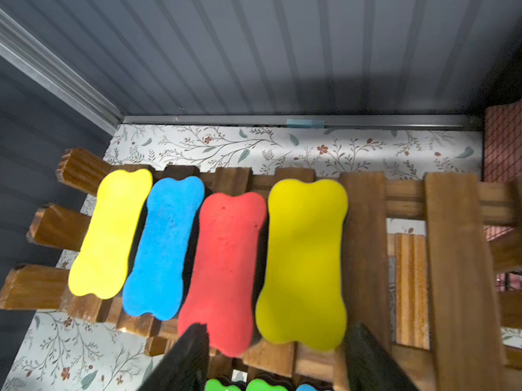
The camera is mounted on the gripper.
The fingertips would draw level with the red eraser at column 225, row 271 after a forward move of 1.3 inches.
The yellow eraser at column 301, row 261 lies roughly 1.2 inches from the fingertips.
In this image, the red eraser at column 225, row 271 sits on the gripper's left.
